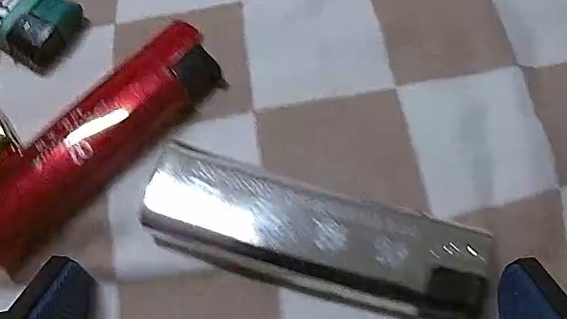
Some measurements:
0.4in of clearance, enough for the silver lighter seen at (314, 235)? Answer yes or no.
No
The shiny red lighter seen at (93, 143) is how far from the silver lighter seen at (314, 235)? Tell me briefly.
Close to 2in.
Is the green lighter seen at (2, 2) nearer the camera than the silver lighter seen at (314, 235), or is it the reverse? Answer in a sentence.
The silver lighter is closer.
